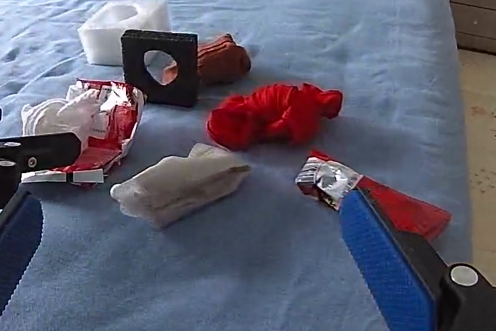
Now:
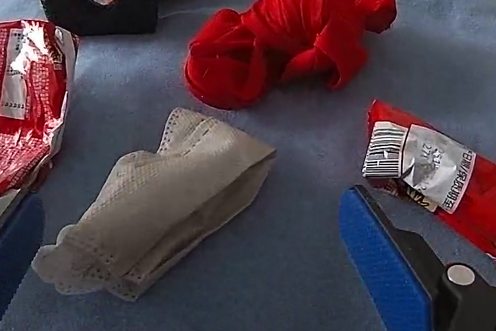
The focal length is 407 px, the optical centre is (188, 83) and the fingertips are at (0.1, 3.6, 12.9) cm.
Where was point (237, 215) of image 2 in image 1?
[223, 196]
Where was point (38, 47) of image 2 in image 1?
[121, 97]
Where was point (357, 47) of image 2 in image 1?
[310, 122]
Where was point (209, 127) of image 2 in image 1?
[215, 151]
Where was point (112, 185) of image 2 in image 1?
[160, 163]
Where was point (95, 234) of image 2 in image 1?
[148, 180]
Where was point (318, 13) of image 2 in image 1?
[286, 99]
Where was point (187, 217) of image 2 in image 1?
[195, 187]
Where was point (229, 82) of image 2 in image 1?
[231, 132]
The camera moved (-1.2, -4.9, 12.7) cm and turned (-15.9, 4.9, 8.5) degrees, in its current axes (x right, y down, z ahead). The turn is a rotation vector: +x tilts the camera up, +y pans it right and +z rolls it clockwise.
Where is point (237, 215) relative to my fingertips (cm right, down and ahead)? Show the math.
Same point in image 1: (223, 196)
Lens distortion: small
With the camera's turn undone = (223, 196) rotated by (15.9, -4.9, -8.5) degrees = (195, 77)
Parallax in y = 77 - 215 = -138 px
Pixels from centre = 77 - 83 = -6 px
Depth = (focal length · move down - pixels from centre · move ahead) / parallax = (407 · (-4.9) - (-6) · 12.7) / (-138) = (-1994.3 - (-76.2)) / (-138) = -1918.1 / (-138) = 13.9 cm
Right of the camera ≈ 1.7 cm
Down from the camera ≈ 4.7 cm
From the fingertips = (right, down, depth) - fingertips = (1.7, 4.7, 13.9) - (0.1, 3.6, 12.9) = (1.6, 1.1, 1.0) cm
If I closed now, would that point be between the fingertips? maybe
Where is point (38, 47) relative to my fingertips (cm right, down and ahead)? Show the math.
Same point in image 1: (121, 97)
Lens distortion: too large to triangulate
Depth ≈ 18.5 cm
Right of the camera ≈ -7.2 cm
Down from the camera ≈ -1.7 cm
From the fingertips = (right, down, depth) - fingertips = (-7.2, -1.7, 18.5) - (0.1, 3.6, 12.9) = (-7.3, -5.3, 5.6) cm
If I closed now, would that point be between the fingertips? no
